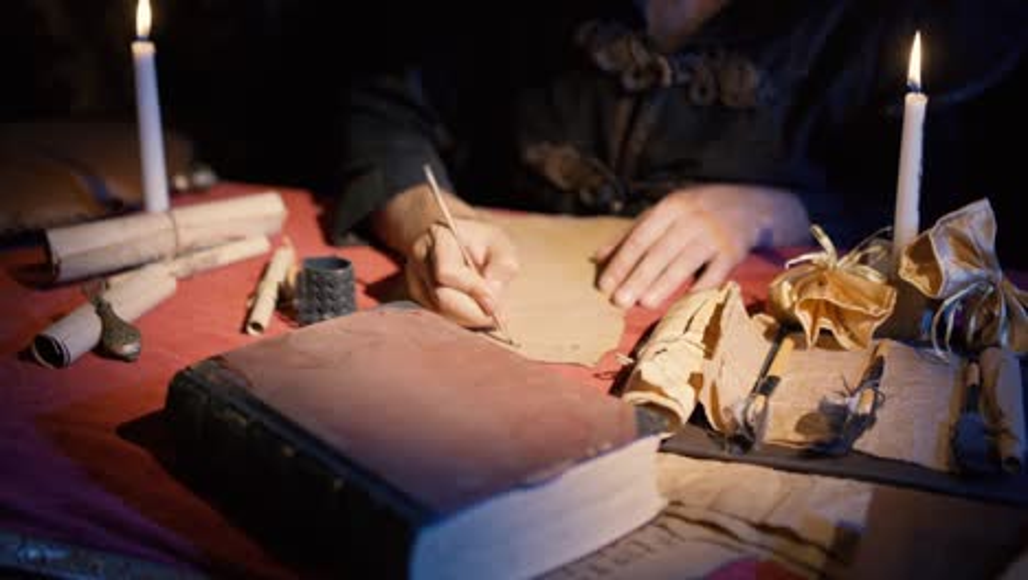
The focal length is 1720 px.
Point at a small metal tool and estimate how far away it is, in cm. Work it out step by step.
Location: (761, 396)
Edge pixels: (736, 453), (787, 328)
Apparent span = sqrt((787 - 736)**2 + (453 - 328)**2) = 135 px
Real span ~ 9.7 cm
Depth = focal length * real span / apparent span = 1720 * 9.7 / 135 = 123.6 cm
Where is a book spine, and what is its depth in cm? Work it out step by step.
Location: (282, 480)
Edge pixels: (168, 398), (405, 570)
Apparent span = sqrt((405 - 168)**2 + (570 - 398)**2) = 293 px
Real span ~ 19.4 cm
Depth = focal length * real span / apparent span = 1720 * 19.4 / 293 = 113.9 cm
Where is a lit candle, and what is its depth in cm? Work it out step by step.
Location: (910, 157)
Edge pixels: (897, 264), (919, 34)
Apparent span = sqrt((919 - 897)**2 + (264 - 34)**2) = 231 px
Real span ~ 18.8 cm
Depth = focal length * real span / apparent span = 1720 * 18.8 / 231 = 140.0 cm
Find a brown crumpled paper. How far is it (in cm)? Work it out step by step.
Location: (699, 359)
Edge pixels: (653, 409), (745, 306)
Apparent span = sqrt((745 - 653)**2 + (409 - 306)**2) = 138 px
Real span ~ 10.6 cm
Depth = focal length * real span / apparent span = 1720 * 10.6 / 138 = 132.1 cm
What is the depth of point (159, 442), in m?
1.27
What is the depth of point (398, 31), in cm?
202.1
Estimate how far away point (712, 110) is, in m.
1.84
